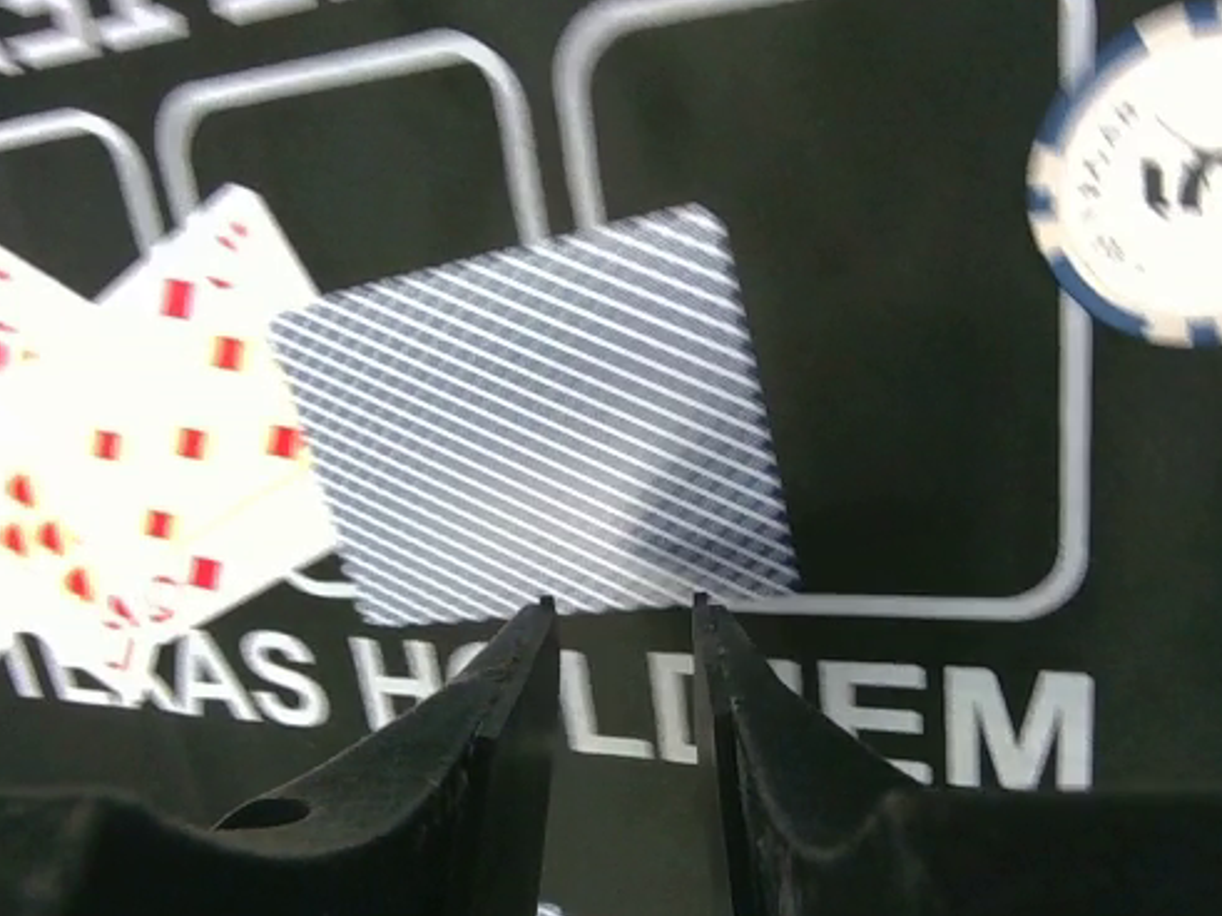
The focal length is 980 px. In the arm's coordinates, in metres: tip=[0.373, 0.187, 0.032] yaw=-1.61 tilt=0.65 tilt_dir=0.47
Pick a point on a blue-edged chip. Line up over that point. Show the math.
Blue-edged chip: pixel (1213, 177)
Where the gripper would land: (667, 581)
Gap right in the image ≈ 0.073 m
Gap up in the image ≈ 0.065 m
Image right, in the arm's axes = (cos(yaw), sin(yaw)) = (cos(-1.61), sin(-1.61)) = (-0.039, -0.999)
Image up, in the arm's axes = (-sin(yaw), cos(yaw)) = (0.999, -0.039)
Move = gap right × image right + gap up × image up = 0.073 × (-0.039, -0.999) + 0.065 × (0.999, -0.039) = (0.062, -0.075) m
New position = tip + move = (0.373, 0.187) + (0.062, -0.075) = (0.435, 0.112) m
Distance to move = √(0.062² + (-0.075)²) = 0.097 m
Lined up before the move (within 0.02 m)? 0.097 ≥ 0.02, so no
